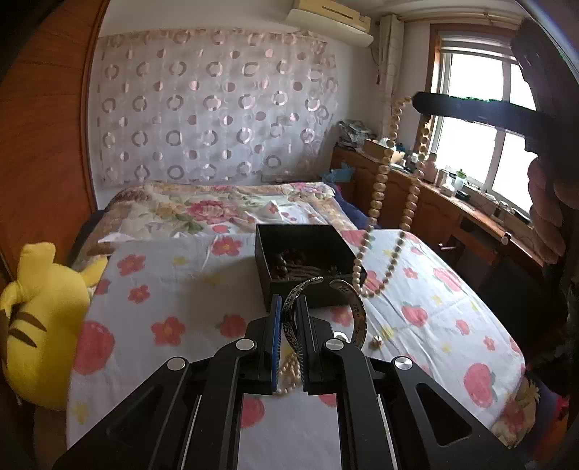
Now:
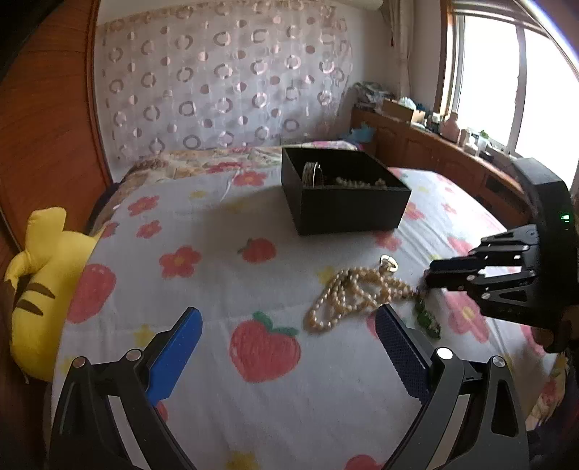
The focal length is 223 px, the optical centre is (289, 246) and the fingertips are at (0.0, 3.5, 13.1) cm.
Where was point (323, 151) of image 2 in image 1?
[292, 228]
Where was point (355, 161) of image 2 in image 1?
[322, 236]
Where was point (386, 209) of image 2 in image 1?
[339, 292]
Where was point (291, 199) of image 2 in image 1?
[262, 276]
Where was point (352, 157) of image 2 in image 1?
[320, 232]
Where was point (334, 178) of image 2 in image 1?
[301, 252]
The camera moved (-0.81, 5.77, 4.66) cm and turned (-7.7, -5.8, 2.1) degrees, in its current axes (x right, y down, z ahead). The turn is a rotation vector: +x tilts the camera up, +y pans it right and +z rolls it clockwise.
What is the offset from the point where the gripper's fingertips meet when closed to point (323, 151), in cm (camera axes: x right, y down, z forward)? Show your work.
Same point in image 1: (292, 228)
Lens distortion: too large to triangulate
Estimated depth ≈ 29.4 cm
Right of the camera ≈ 4.8 cm
Down from the camera ≈ -13.5 cm
Offset = (right, down, depth) - fingertips = (4.8, -13.5, 29.4) - (0.0, 3.5, 13.1) = (4.8, -17.0, 16.3) cm
Between the fingers? no
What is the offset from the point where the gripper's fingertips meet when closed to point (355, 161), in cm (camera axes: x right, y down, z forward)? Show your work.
Same point in image 1: (322, 236)
Lens distortion: too large to triangulate
Estimated depth ≈ 30.7 cm
Right of the camera ≈ 10.0 cm
Down from the camera ≈ -12.8 cm
Offset = (right, down, depth) - fingertips = (10.0, -12.8, 30.7) - (0.0, 3.5, 13.1) = (10.0, -16.3, 17.6) cm
Between the fingers? no
